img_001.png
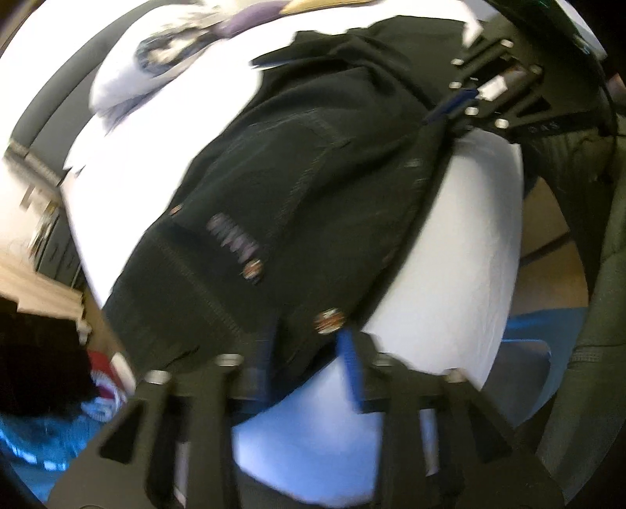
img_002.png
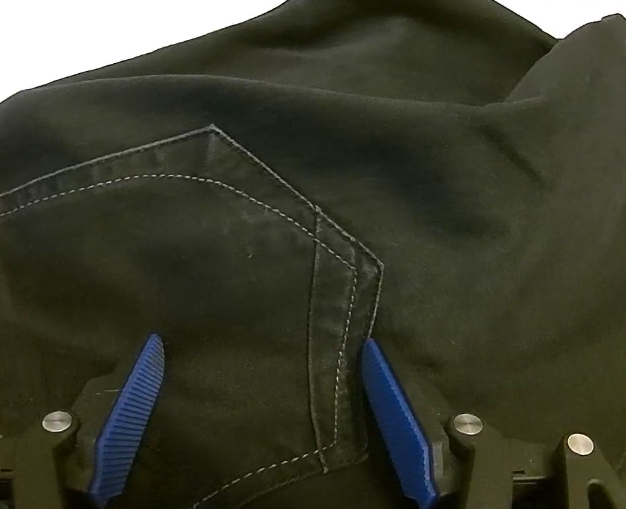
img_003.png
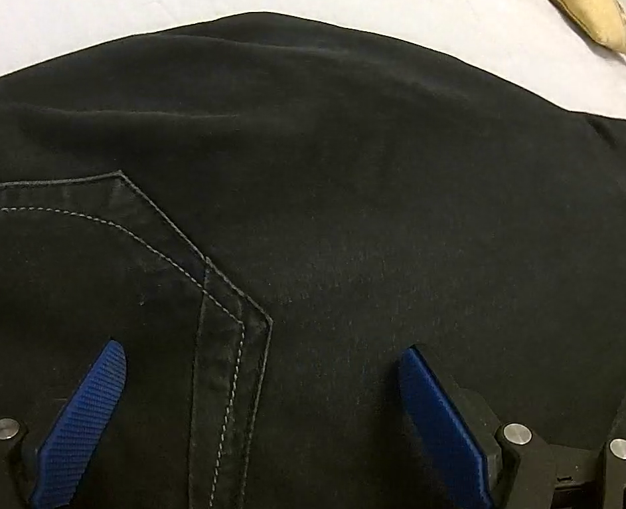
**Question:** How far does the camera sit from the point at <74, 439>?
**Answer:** Estimated at 0.075 m.

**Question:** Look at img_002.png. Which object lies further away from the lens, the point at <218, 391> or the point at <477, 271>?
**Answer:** Looks like the point at <477, 271>.

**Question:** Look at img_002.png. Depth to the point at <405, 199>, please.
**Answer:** Somewhere near 0.140 m.

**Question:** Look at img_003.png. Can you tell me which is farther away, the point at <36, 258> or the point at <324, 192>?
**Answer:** I'd go with the point at <324, 192>.

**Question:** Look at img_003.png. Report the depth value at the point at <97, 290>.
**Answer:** Somewhere near 0.118 m.

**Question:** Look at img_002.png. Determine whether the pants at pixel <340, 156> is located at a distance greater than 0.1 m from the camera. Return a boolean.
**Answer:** True

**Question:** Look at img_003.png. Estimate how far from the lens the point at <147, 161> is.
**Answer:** I'd say 0.134 m.

